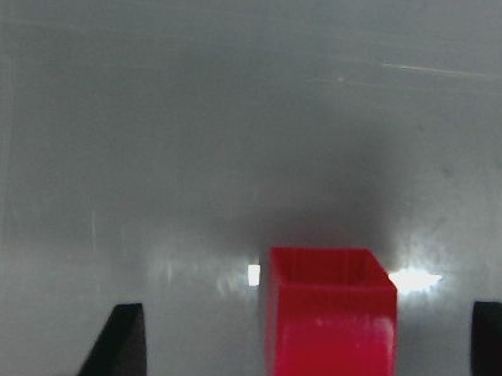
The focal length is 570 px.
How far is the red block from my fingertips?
2.2 centimeters
